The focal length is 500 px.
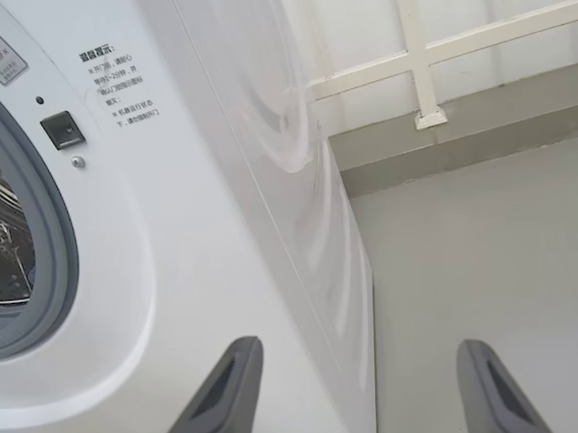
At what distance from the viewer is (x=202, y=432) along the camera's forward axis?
7.8 cm

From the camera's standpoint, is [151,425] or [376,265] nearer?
[151,425]

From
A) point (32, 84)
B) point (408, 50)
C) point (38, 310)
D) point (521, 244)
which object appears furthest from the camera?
point (408, 50)

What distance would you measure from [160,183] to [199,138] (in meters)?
0.04

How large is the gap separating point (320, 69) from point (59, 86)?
85.8cm

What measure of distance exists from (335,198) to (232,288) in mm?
306

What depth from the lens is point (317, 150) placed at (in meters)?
0.62

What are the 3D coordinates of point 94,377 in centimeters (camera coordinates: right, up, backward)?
(-17.9, -14.9, -46.3)

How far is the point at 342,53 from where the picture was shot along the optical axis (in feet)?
3.66

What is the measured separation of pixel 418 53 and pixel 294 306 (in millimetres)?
821

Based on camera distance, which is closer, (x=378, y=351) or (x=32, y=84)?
(x=32, y=84)

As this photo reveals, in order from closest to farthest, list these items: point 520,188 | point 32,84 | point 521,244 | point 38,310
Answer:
point 32,84 < point 38,310 < point 521,244 < point 520,188

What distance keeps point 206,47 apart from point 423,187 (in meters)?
0.77

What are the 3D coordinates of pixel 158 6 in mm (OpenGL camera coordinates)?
(-74, 120, -306)

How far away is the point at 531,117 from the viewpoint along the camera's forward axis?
3.239ft

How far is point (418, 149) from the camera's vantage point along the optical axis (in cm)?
104.0

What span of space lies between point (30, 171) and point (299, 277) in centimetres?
21.0

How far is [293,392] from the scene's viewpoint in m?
0.42

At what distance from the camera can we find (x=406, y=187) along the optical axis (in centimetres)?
107.1

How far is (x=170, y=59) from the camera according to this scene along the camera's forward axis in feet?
1.00

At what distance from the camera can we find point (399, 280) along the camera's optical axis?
0.81 meters

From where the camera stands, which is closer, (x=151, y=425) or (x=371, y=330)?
(x=151, y=425)

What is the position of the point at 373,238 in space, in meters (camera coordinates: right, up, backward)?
(0.163, -0.042, -0.946)
